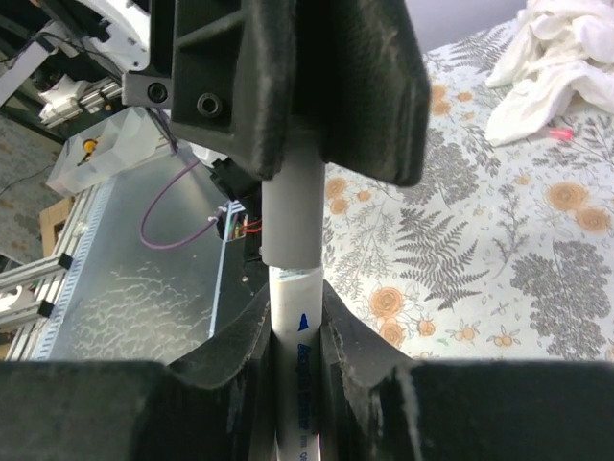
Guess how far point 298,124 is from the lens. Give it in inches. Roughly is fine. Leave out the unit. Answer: 3
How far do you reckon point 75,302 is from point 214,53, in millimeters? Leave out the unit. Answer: 782
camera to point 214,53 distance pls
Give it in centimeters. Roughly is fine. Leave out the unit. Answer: 11
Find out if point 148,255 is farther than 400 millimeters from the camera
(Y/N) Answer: Y
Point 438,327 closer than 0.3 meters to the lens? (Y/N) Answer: N
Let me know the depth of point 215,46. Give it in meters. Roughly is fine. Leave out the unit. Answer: 0.10
